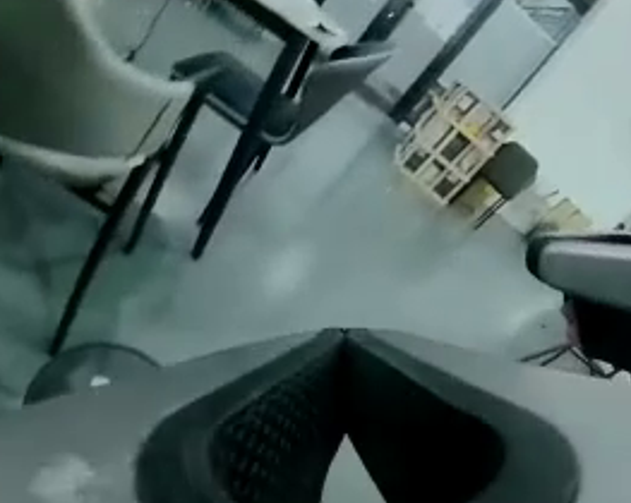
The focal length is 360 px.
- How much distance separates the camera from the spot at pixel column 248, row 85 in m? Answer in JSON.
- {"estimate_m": 1.06}
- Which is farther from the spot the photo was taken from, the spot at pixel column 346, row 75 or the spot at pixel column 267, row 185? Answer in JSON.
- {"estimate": "spot at pixel column 267, row 185"}
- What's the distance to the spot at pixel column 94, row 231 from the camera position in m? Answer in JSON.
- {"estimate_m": 0.93}
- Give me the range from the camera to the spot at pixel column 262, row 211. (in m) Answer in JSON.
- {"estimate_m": 1.45}
